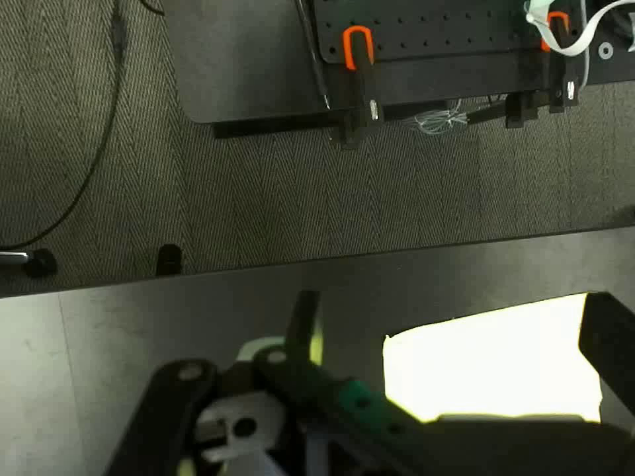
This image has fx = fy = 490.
Query: Distance from camera: which is greater, the point at column 620, row 102 or the towel at column 492, row 363?
Result: The point at column 620, row 102 is further.
Query: In terms of distance from the camera, by what margin does the point at column 213, row 375 exceed the point at column 384, row 422 (mm)?
Result: Estimated 25 millimetres.
Query: Which one is more distant from the lens: the point at column 514, row 94 or the point at column 616, row 153?
Result: the point at column 616, row 153
